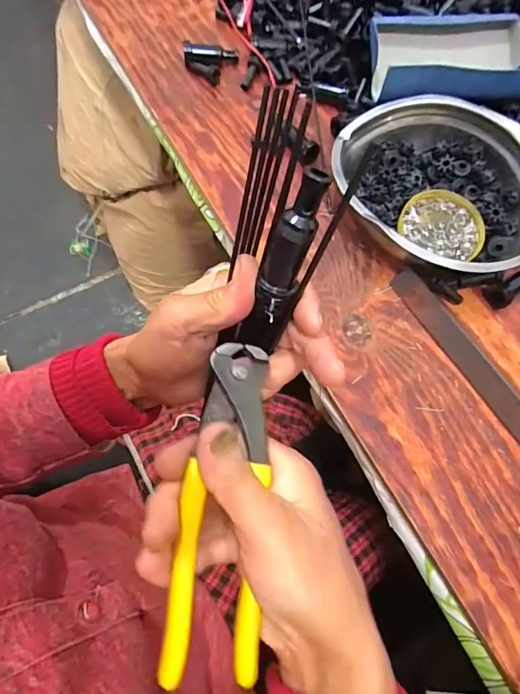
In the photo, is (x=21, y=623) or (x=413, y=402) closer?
(x=21, y=623)

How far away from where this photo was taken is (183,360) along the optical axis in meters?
0.251

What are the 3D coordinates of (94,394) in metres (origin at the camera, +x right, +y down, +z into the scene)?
(-0.109, 0.031, 0.287)

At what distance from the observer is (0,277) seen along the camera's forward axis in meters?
1.347

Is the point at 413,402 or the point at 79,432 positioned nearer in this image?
the point at 79,432

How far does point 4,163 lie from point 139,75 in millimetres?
1269

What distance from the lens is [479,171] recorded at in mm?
464

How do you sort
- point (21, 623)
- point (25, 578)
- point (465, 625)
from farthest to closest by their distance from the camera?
point (465, 625)
point (25, 578)
point (21, 623)

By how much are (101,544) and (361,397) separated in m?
0.266

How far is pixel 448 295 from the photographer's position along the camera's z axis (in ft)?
1.423

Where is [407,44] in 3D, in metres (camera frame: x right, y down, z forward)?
(0.168, -0.344, 0.502)

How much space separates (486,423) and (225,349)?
11.67 inches

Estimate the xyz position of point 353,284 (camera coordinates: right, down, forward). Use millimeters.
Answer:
(97, -64, 448)

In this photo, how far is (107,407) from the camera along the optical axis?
29.1cm

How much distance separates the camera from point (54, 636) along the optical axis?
8.12 inches

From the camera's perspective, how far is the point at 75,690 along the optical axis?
195 millimetres

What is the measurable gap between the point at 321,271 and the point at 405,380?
0.140 metres

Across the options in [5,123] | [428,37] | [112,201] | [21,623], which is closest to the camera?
[21,623]

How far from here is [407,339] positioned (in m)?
0.428

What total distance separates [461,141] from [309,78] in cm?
20.5

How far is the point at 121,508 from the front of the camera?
17.78 inches

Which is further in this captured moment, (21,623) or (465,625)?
(465,625)

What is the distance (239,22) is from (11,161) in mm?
1318
